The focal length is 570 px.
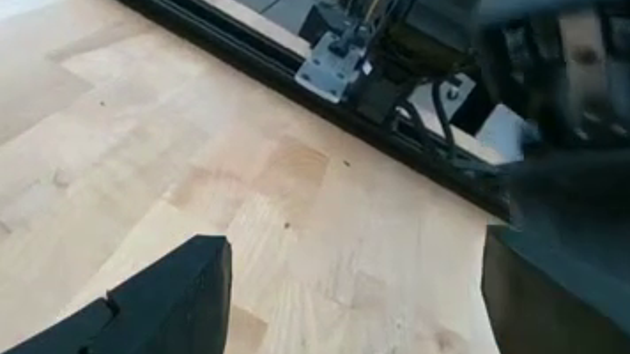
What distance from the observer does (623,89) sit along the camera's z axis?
0.162 meters

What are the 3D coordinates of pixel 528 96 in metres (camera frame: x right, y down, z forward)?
(0.065, -0.025, 0.175)

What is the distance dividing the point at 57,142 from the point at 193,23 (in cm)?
23.9

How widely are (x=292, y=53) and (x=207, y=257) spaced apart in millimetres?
538

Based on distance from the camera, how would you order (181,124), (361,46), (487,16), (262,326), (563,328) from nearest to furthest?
1. (563,328)
2. (487,16)
3. (262,326)
4. (181,124)
5. (361,46)

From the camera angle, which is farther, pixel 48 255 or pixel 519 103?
pixel 48 255

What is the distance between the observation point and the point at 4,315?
25.5 centimetres

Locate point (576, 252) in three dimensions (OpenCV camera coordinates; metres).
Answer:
(0.080, 0.023, 0.178)

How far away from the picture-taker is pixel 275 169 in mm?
455

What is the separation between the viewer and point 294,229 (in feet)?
1.334

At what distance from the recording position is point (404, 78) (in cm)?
56.0

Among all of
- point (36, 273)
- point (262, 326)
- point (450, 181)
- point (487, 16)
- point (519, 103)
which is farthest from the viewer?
point (450, 181)

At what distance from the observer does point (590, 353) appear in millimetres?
75

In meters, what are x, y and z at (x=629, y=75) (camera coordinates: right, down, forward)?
(0.088, -0.029, 0.160)

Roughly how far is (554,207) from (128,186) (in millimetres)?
262

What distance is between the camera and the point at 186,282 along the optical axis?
0.079m

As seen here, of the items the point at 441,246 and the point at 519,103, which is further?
the point at 441,246

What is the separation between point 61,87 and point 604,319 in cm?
40.3

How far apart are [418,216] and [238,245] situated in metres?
0.198

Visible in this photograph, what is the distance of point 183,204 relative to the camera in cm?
37.0

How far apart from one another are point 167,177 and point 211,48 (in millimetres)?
216

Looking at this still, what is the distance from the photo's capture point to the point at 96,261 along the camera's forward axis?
0.990 ft
